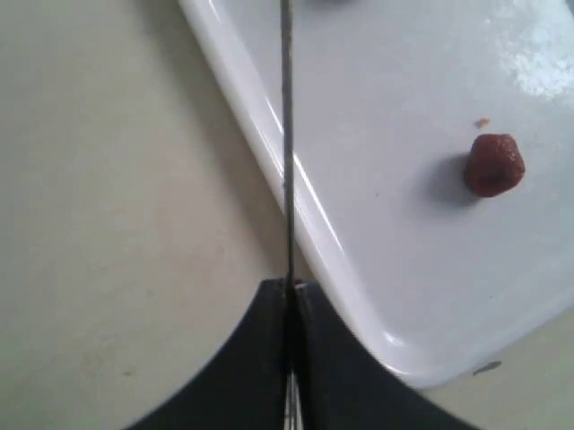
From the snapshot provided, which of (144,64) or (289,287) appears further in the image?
(144,64)

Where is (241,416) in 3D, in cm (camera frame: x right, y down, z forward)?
(-0.6, 3.0, 6.1)

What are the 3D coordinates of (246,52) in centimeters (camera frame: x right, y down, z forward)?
(-1.7, -6.2, 19.2)

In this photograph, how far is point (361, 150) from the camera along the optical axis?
0.194 meters

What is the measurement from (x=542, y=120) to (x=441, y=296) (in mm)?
96

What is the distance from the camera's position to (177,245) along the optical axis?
0.591 ft

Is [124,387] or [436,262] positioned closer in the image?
[124,387]

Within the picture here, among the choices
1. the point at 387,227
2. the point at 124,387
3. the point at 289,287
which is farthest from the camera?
the point at 387,227

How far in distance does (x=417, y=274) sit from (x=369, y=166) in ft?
0.168

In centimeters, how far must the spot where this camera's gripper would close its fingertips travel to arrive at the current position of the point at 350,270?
7.1

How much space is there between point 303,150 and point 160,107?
6.3cm

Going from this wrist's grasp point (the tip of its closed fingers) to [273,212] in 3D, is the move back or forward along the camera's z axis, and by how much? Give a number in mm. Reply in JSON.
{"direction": "forward", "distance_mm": 68}

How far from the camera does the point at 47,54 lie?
18.2 cm

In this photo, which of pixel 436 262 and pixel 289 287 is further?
pixel 436 262

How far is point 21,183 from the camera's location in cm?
17.5

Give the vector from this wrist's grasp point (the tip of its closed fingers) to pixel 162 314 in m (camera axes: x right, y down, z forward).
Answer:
(-0.050, 0.016, 0.057)

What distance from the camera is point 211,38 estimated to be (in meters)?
0.184

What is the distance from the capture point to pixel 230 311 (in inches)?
7.09

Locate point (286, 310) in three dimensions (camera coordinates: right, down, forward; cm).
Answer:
(0.0, 2.6, 10.0)

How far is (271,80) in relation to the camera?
0.631ft

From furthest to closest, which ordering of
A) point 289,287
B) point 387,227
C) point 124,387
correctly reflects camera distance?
point 387,227
point 124,387
point 289,287

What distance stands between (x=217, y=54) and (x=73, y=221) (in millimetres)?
89

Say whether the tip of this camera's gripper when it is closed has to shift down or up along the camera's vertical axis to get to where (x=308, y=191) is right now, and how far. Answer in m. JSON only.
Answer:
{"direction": "up", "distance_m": 0.033}

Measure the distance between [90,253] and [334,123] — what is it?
0.374 ft

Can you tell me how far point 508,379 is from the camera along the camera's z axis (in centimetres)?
19.4

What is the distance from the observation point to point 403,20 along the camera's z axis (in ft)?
0.670

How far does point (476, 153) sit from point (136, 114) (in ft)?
0.473
